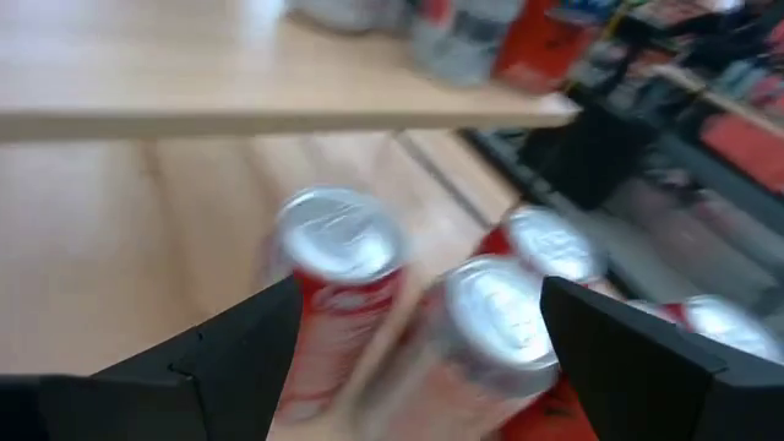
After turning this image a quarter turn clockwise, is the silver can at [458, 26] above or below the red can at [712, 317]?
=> above
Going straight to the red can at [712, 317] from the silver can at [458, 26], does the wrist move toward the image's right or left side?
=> right
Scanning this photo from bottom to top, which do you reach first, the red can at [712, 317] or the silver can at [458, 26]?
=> the red can
